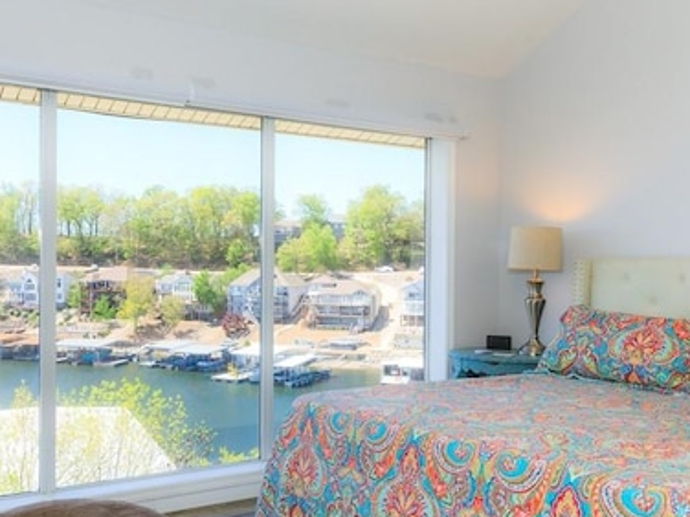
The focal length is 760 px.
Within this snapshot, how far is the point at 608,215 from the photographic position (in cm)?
421

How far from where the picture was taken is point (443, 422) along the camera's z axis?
251 cm

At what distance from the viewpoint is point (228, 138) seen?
3.93 m

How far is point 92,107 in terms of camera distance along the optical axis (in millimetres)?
3500

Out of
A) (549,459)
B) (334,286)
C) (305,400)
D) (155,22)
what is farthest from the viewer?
(334,286)

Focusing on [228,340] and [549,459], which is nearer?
[549,459]

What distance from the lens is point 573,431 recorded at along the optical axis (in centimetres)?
235

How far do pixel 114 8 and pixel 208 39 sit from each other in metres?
0.48

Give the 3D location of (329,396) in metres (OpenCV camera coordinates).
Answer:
(-0.06, 0.54, 2.97)

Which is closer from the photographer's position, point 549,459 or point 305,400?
point 549,459

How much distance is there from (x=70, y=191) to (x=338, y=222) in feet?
4.98

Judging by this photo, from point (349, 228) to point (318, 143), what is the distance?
1.68ft

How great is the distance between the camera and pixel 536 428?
240 cm

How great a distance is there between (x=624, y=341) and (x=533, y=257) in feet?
3.00

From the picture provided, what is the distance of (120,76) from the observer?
343cm

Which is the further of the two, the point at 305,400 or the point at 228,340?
the point at 228,340

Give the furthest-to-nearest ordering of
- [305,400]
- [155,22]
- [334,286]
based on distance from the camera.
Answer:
1. [334,286]
2. [155,22]
3. [305,400]

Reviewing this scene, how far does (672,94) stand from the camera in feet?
12.9

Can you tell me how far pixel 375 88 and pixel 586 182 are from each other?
1.28 meters

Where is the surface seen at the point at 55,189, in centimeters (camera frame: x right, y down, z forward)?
(-133, -32, 339)

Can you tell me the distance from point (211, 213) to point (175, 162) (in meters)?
0.32

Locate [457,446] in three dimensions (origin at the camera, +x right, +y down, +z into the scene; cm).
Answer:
(34, 57, 231)

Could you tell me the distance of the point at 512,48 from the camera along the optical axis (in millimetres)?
4551
